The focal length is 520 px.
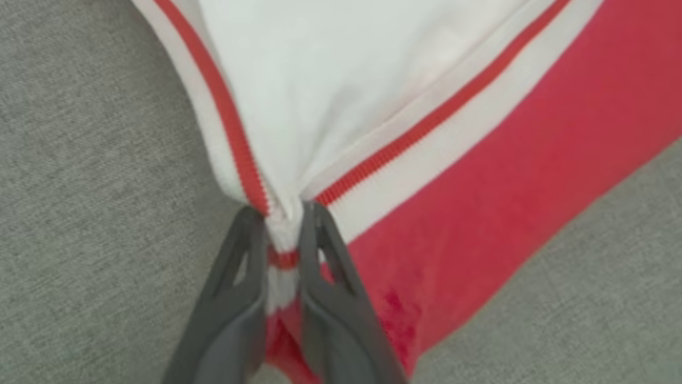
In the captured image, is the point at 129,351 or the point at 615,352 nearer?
the point at 129,351

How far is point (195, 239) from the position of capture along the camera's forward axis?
0.150 meters

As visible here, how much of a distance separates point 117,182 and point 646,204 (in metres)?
0.177

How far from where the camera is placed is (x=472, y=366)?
171mm

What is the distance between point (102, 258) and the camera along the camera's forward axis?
0.143m

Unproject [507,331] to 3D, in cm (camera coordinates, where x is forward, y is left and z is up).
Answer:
(17.4, -5.3, -4.5)

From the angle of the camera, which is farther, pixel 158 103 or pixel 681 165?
pixel 681 165

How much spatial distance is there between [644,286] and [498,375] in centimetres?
6.1

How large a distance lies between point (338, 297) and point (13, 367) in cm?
11.3

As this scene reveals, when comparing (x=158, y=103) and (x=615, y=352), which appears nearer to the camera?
(x=158, y=103)

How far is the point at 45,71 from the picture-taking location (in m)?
0.145

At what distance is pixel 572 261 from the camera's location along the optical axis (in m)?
0.181

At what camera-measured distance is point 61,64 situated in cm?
14.6

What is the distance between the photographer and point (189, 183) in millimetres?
151

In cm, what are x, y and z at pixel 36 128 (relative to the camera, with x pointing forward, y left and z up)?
(14.2, 9.2, 1.9)

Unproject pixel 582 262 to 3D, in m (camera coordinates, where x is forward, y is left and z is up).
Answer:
(0.182, -0.079, -0.023)

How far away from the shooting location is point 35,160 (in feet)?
0.463

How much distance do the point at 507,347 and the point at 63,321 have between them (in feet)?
0.455

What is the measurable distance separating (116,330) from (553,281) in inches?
5.50

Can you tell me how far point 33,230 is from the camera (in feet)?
0.456

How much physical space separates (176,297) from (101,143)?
0.052 m
